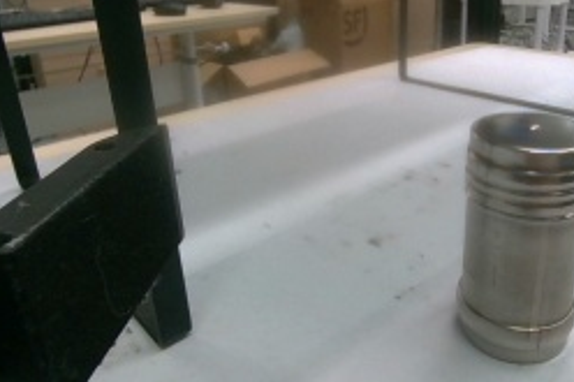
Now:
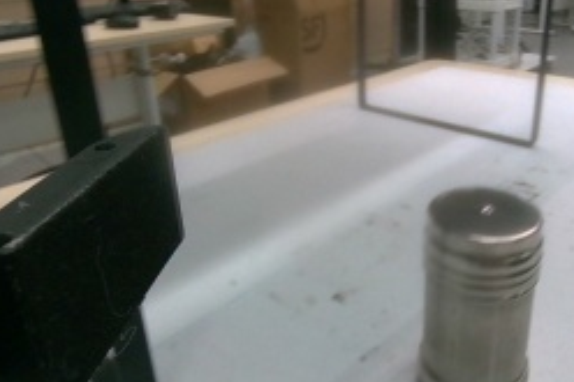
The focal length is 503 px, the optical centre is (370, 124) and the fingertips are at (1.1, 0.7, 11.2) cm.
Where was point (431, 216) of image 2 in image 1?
[475, 137]
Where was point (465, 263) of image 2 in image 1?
[511, 179]
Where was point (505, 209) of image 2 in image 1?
[556, 128]
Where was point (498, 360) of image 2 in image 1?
[545, 290]
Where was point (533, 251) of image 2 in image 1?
out of view
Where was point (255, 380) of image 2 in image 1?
[287, 312]
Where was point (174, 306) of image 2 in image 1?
[208, 244]
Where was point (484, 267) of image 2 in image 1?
[532, 183]
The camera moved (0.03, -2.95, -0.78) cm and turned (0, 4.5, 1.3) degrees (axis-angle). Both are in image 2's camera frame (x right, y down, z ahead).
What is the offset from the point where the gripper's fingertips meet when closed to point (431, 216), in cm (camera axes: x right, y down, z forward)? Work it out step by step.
In image 1: (475, 137)
Lens distortion: small
Corrected for the turn = (475, 137) rotated by (0, -4.5, -1.3) degrees = (435, 135)
Shift in y = 135 - 216 = -81 px
Pixels from centre = 135 - 124 = 11 px
Depth = (focal length * move down - pixels from centre * move ahead) / shift = (503 * (-2.95) - 11 * (-0.78)) / (-81) = (-1483.85 - (-8.58)) / (-81) = -1475.27 / (-81) = 18.2 cm
Right of the camera = (x - centre x) * depth / focal length = (431 - 370) * 18.2 / 503 = 2.2 cm
Down from the camera = (y - centre y) * depth / focal length = (216 - 124) * 18.2 / 503 = 3.3 cm
From the fingertips = (right, down, depth) - fingertips = (2.2, 3.3, 18.2) - (1.1, 0.7, 11.2) = (1.1, 2.6, 7.0) cm
Between the fingers? no
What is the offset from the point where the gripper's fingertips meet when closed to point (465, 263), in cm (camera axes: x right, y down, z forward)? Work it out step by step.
In image 1: (511, 179)
Lens distortion: small
Corrected for the turn = (511, 179) rotated by (0, -4.5, -1.3) degrees = (470, 175)
Shift in y = 175 - 263 = -88 px
Pixels from centre = 175 - 124 = 51 px
Depth = (focal length * move down - pixels from centre * move ahead) / shift = (503 * (-2.95) - 51 * (-0.78)) / (-88) = (-1483.85 - (-39.78)) / (-88) = -1444.07 / (-88) = 16.4 cm
Right of the camera = (x - centre x) * depth / focal length = (465 - 370) * 16.4 / 503 = 3.1 cm
Down from the camera = (y - centre y) * depth / focal length = (263 - 124) * 16.4 / 503 = 4.5 cm
From the fingertips = (right, down, depth) - fingertips = (3.1, 4.5, 16.4) - (1.1, 0.7, 11.2) = (2.0, 3.8, 5.2) cm
Between the fingers? no
